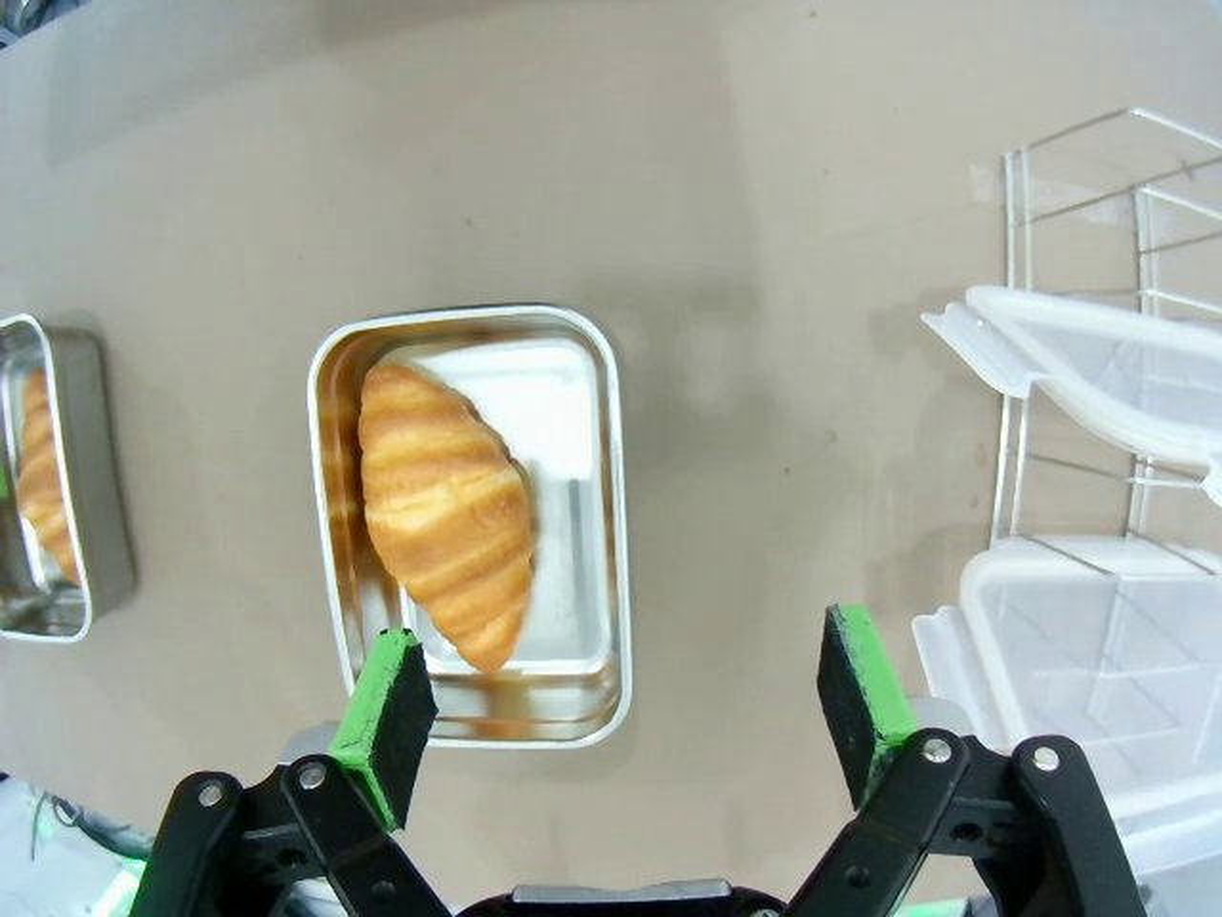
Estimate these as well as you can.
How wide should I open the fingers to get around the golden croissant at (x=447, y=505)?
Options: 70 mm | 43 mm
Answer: 70 mm
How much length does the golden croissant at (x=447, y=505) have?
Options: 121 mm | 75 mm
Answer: 121 mm
